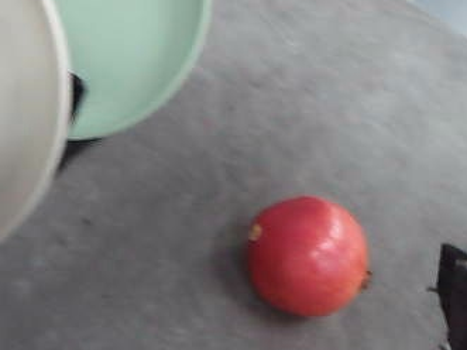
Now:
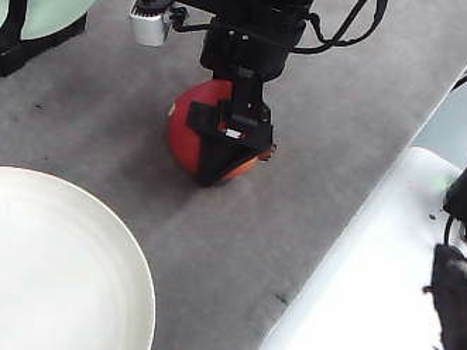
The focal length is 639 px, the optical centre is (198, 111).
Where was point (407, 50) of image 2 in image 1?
[451, 136]
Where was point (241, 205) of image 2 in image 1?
[332, 345]
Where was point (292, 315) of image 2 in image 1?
out of view
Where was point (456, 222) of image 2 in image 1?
out of view
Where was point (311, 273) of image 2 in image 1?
out of view
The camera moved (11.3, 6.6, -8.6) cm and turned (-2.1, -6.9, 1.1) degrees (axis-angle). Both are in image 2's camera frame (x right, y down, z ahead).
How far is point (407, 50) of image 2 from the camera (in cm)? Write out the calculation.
Match in image 1: (451, 136)
Lens distortion: small
With the camera's turn undone = (451, 136) rotated by (2.1, 6.9, -1.1) degrees = (545, 107)
Shift in x = 545 - 407 = 138 px
Pixels from centre = 545 - 198 = 347 px
Depth = (focal length * move right - pixels from centre * move ahead) / shift = (639 * 11.3 - 347 * (-8.6)) / 138 = (7220.7 - (-2984.2)) / 138 = 10204.9 / 138 = 73.9 cm
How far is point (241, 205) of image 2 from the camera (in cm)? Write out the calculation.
Match in image 1: (332, 345)
Lens distortion: small
With the camera's turn undone = (332, 345) rotated by (2.1, 6.9, -1.1) degrees = (417, 323)
Shift in x = 417 - 241 = 176 px
Pixels from centre = 417 - 198 = 219 px
Depth = (focal length * move right - pixels from centre * move ahead) / shift = (639 * 11.3 - 219 * (-8.6)) / 176 = (7220.7 - (-1883.4)) / 176 = 9104.1 / 176 = 51.7 cm
